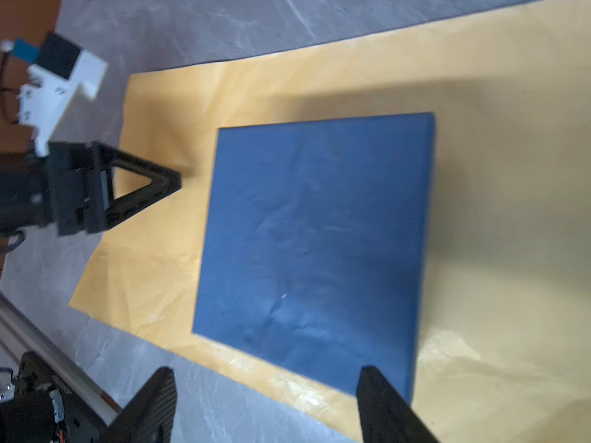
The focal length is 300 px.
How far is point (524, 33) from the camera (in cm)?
19.1
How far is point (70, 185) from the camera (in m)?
0.227
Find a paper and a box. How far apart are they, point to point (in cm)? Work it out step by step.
Paper: pixel (543, 227), depth ≈ 17.6 cm
Box: pixel (309, 236), depth ≈ 17.2 cm
Gap across the image ≈ 13.7 cm
Depth gap = 17.6 − 17.2 = 0.4 cm
Straight-line distance = √(gap across the image² + depth gap²) = √(13.7² + 0.4²) = 13.7 cm
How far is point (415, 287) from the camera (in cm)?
14.2
